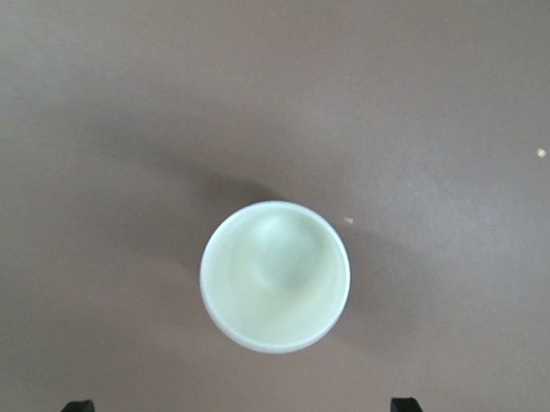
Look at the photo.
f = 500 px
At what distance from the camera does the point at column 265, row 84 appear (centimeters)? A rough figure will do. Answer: Close to 33cm.
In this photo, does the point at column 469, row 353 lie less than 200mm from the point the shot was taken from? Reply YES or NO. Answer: NO
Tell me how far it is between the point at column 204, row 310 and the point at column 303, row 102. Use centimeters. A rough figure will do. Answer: Just about 15cm.
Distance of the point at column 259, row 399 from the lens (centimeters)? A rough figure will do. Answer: Around 34cm.
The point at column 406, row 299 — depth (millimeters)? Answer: 322mm, roughly.
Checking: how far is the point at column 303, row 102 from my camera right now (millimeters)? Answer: It's roughly 325mm from the lens.
